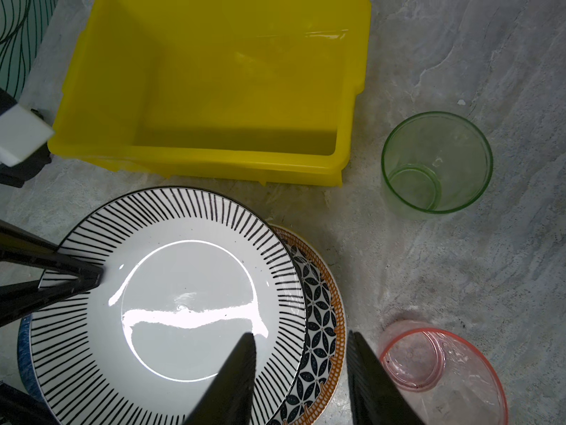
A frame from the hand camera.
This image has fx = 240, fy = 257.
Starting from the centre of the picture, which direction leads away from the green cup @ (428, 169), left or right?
left
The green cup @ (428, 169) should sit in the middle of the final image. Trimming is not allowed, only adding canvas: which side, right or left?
right
